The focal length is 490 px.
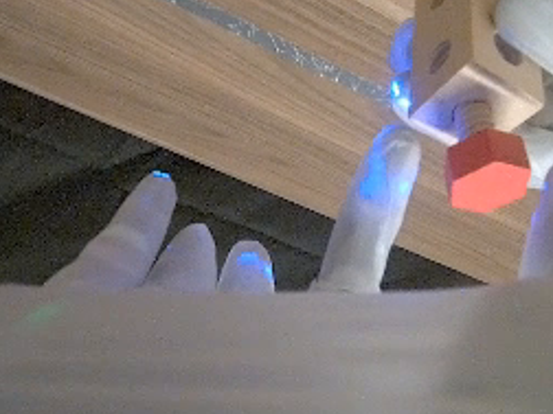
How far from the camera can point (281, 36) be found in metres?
0.381

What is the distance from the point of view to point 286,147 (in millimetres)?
529

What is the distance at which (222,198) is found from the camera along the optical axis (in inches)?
24.37

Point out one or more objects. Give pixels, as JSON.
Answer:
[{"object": "screw", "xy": [483, 171]}, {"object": "wooden block", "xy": [479, 29]}]

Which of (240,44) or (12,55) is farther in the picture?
(12,55)

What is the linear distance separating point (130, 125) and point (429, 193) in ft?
1.145

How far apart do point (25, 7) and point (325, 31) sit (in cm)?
26.5

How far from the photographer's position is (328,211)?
643mm

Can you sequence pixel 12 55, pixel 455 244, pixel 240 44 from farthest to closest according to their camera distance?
pixel 455 244
pixel 12 55
pixel 240 44

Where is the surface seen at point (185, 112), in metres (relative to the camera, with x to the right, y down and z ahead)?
(-0.095, -0.090, 0.521)

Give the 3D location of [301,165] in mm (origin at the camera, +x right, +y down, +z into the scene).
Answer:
(29, -42, 551)

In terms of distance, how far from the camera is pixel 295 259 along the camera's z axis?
2.086ft

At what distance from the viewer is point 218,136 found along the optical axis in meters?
0.548

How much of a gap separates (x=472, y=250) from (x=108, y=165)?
1.545 ft

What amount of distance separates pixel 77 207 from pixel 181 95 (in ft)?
0.604

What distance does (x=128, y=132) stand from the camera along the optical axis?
0.599 metres

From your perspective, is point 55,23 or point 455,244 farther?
point 455,244

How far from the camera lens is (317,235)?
0.649m
